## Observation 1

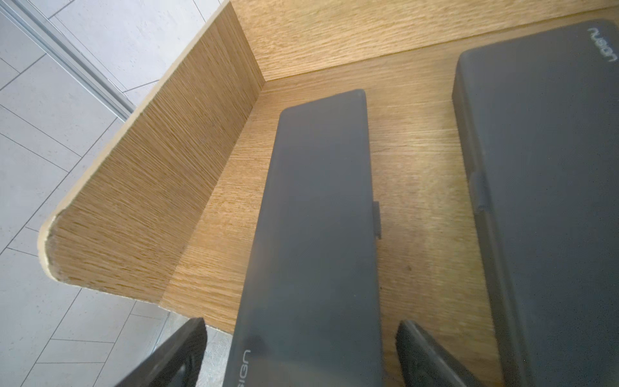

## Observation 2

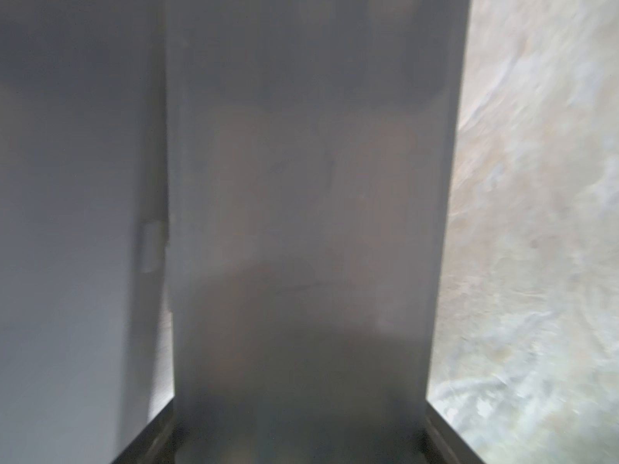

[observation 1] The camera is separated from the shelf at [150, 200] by 157 mm.
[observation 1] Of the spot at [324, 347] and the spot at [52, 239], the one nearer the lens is the spot at [324, 347].
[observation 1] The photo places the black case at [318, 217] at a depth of 119 mm.
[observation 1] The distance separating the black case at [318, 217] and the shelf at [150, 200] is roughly 124 mm.
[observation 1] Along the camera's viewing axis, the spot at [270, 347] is 95 mm out.
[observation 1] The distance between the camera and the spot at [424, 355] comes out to 74 mm.
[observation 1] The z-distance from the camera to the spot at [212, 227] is 181 mm.
